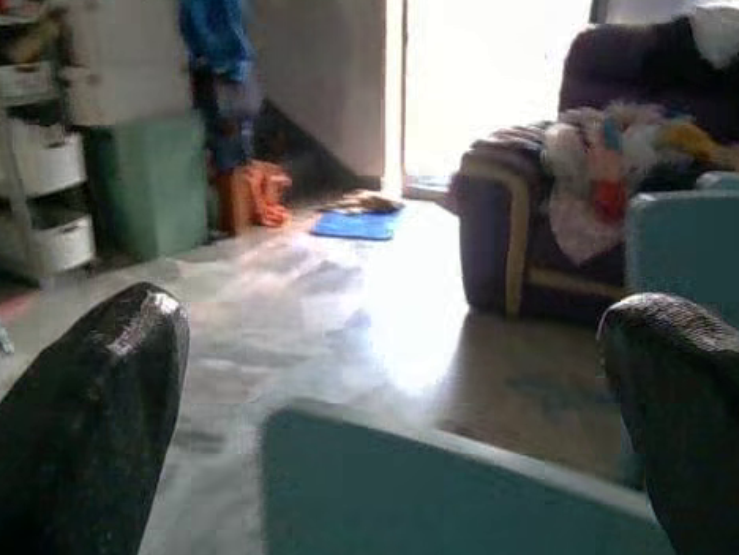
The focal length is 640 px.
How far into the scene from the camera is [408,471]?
0.482 meters

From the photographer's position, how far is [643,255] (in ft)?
3.555

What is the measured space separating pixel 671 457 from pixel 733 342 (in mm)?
17

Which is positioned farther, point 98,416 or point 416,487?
point 416,487

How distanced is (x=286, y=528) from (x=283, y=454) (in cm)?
6.8

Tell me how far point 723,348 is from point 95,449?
73 millimetres

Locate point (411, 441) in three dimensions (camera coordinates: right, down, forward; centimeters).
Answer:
(3.0, 12.1, 47.8)

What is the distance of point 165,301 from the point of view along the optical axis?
0.095 m

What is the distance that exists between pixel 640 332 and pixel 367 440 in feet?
1.377

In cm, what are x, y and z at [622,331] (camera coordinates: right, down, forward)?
(3.8, 0.8, 9.8)

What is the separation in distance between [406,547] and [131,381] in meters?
0.464

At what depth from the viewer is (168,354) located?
0.090 m

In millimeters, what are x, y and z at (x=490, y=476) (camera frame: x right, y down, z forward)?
(84, 139, 455)

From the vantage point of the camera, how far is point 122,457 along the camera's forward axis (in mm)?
73

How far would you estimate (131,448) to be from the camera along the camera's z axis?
0.076 meters

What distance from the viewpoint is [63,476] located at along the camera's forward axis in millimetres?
61

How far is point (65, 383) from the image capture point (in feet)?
0.227

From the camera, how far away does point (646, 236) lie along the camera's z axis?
1.073m

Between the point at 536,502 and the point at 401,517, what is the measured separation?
10.5 cm

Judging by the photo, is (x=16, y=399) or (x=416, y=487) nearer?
(x=16, y=399)
